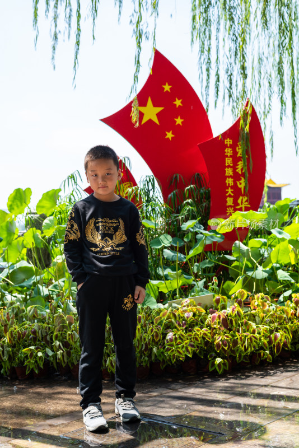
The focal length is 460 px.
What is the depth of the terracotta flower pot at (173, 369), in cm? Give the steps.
Edge pixels: (164, 370), (180, 369)
Real size ≈ 10.1 cm
Size in pixels = √((180 − 164)² + (370 − 369)²) = 16 px
Depth = focal length × real size / size in pixels = 460 × 10.1 / 16 = 290.4 cm
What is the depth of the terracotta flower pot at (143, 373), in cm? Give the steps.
Edge pixels: (141, 365), (141, 380)
Real size ≈ 9.1 cm
Size in pixels = 380 − 365 = 15 px
Depth = focal length × real size / size in pixels = 460 × 9.1 / 15 = 279.1 cm
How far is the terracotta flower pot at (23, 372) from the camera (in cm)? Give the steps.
Edge pixels: (16, 373), (29, 373)
Real size ≈ 8.9 cm
Size in pixels = 29 − 16 = 13 px
Depth = focal length × real size / size in pixels = 460 × 8.9 / 13 = 314.9 cm
